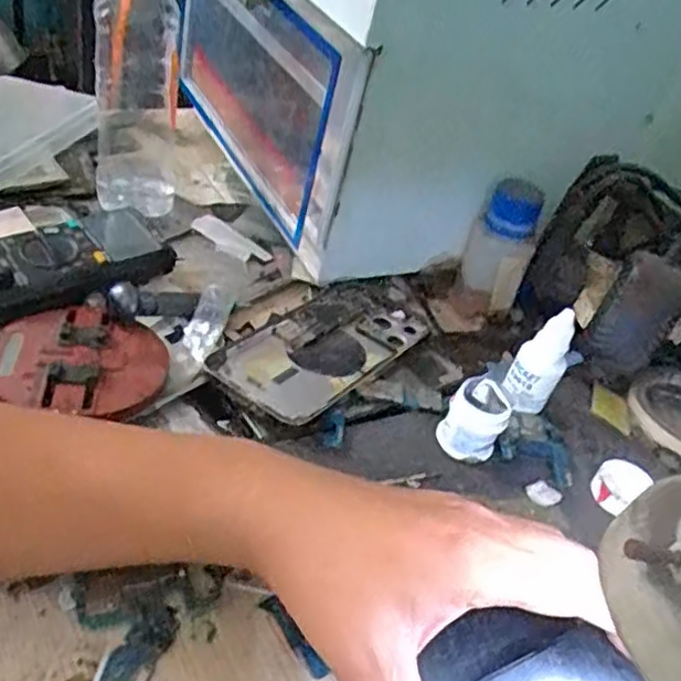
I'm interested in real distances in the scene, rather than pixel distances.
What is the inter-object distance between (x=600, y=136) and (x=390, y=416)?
0.948ft

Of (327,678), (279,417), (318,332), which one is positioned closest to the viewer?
(327,678)

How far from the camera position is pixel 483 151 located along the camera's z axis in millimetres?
517

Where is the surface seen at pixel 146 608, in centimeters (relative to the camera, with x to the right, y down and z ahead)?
(-9.1, 12.5, 33.5)

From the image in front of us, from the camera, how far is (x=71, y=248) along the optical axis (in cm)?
45.6

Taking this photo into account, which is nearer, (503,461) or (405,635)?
(405,635)

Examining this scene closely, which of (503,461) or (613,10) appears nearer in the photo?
(503,461)

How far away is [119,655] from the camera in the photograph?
0.317m

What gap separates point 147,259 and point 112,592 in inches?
8.34

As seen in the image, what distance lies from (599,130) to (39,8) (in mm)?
1456

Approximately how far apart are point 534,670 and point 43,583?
0.732 feet

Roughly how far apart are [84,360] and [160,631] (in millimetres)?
154

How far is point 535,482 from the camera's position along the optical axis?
41.6cm

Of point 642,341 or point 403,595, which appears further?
point 642,341

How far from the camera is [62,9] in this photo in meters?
1.559

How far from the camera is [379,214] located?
513 mm

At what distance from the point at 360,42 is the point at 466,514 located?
0.270 meters

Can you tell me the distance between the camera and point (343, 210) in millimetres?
497

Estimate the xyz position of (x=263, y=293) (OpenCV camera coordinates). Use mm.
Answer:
(-56, -34, 527)

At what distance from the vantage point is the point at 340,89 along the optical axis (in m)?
0.434

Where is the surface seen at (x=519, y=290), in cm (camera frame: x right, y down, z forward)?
(13.4, -3.7, 54.9)

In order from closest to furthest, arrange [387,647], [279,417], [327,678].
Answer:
1. [387,647]
2. [327,678]
3. [279,417]

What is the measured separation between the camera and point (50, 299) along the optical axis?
0.443 metres
